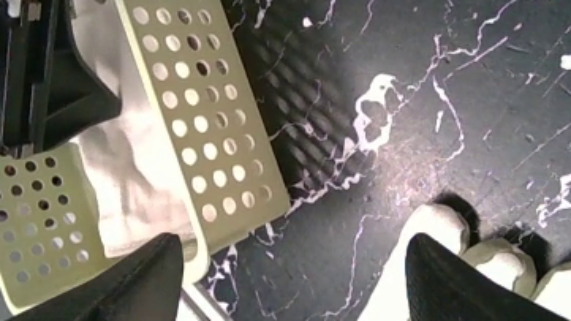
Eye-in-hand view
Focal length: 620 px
I need to line up with the basket seen at x=35, y=204. How far sideways, in centimeters? Answer: 19.1 to the left
What's the forward offset of the basket seen at x=35, y=204 from the fingertips along the tool axis, in centimeters? Digits only. Answer: 18.4
